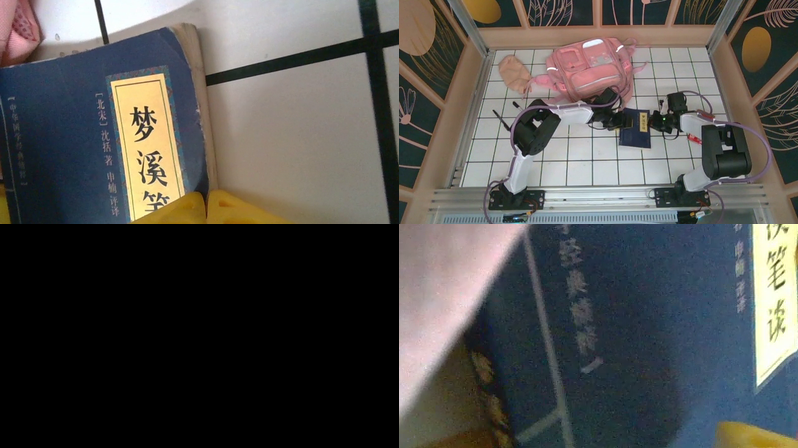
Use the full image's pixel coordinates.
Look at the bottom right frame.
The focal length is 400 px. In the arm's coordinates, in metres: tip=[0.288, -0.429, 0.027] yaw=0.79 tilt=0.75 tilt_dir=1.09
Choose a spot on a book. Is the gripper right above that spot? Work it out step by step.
Book: pixel (682, 251)
Spot straight below the gripper: (625, 440)
Error right in the picture ≈ 0.019 m
Error up in the picture ≈ 0.042 m
Picture right, in the arm's axes = (cos(yaw), sin(yaw)) = (cos(0.79), sin(0.79)) = (0.704, 0.710)
Picture up, in the arm's axes = (-sin(yaw), cos(yaw)) = (-0.710, 0.704)
Move = error right × picture right + error up × picture up = 0.019 × (0.704, 0.710) + 0.042 × (-0.710, 0.704) = (-0.016, 0.043) m
Target = tip + move = (0.288, -0.429) + (-0.016, 0.043) = (0.272, -0.386) m
Length of the move = √((-0.016)² + 0.043²) = 0.046 m
Lined up (within 0.02 m)? 0.046 ≥ 0.02, so no
